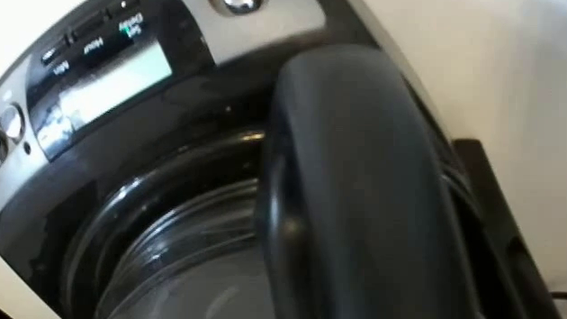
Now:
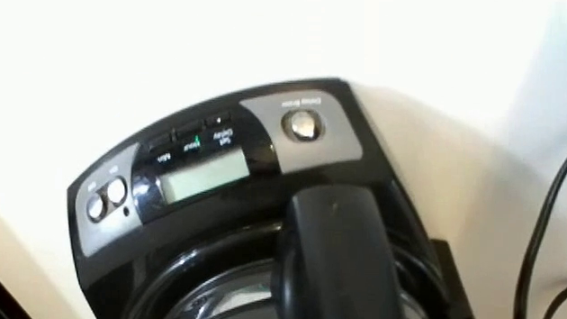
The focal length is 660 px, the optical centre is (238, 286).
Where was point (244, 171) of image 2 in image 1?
[165, 69]
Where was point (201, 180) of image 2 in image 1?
[113, 90]
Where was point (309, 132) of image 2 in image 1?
[246, 0]
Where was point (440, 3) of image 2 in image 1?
out of view
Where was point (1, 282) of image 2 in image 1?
out of view
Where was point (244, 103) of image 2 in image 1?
out of view
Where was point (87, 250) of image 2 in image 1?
out of view
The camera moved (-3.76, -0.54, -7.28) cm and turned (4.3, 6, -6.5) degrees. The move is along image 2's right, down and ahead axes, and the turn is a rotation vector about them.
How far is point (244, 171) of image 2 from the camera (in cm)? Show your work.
Match in image 1: (165, 69)
Lens distortion: small
With the camera's turn undone = (165, 69) rotated by (-4.3, -6, 6.5) degrees = (119, 109)
Disparity in x = 119 − 244 = -125 px
Pixels from centre = 119 − 238 = -119 px
Depth = (focal length × move right − pixels from centre × move ahead) / disparity = (660 × (-3.76) − (-119) × (-7.28)) / (-125) = (-2481.6 − 866.32) / (-125) = -3347.92 / (-125) = 26.8 cm
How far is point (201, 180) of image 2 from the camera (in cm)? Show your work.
Match in image 1: (113, 90)
Lens distortion: small
With the camera's turn undone = (113, 90) rotated by (-4.3, -6, 6.5) degrees = (64, 122)
Disparity in x = 64 − 201 = -137 px
Pixels from centre = 64 − 238 = -174 px
Depth = (focal length × move right − pixels from centre × move ahead) / disparity = (660 × (-3.76) − (-174) × (-7.28)) / (-137) = (-2481.6 − 1266.72) / (-137) = -3748.32 / (-137) = 27.4 cm
